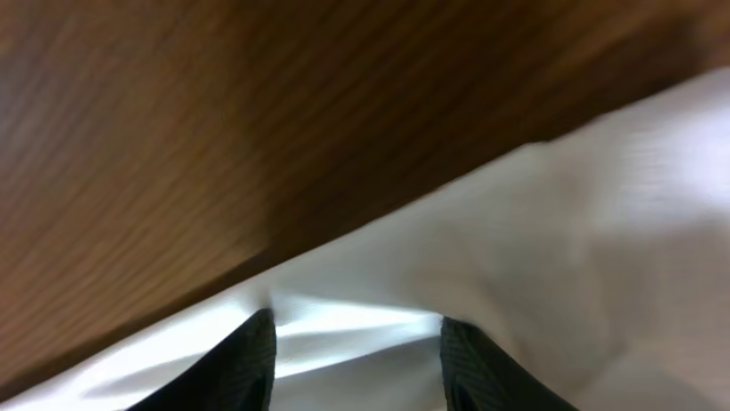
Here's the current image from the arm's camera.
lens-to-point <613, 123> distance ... 2.8 inches.
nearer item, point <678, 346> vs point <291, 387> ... Point <678, 346>.
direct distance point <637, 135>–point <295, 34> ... 2.7 inches.
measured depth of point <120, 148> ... 3.8 inches.
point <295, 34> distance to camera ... 3.0 inches.
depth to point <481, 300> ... 3.6 inches.
